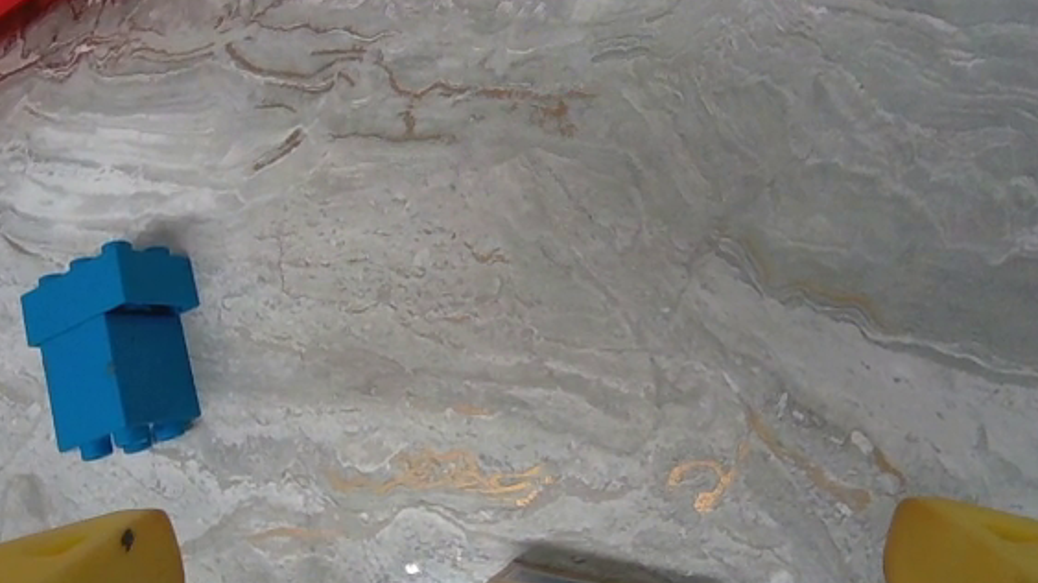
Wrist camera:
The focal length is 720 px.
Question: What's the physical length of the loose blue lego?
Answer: It's 6.7 centimetres long.

